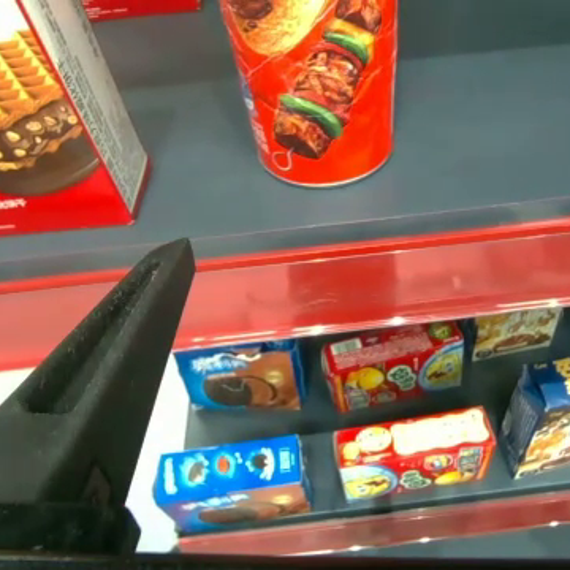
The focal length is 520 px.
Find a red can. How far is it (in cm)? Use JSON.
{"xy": [315, 48], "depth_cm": 18.3}
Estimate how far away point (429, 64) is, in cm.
29.5
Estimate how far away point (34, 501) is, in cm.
6.6
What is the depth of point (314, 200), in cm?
22.5
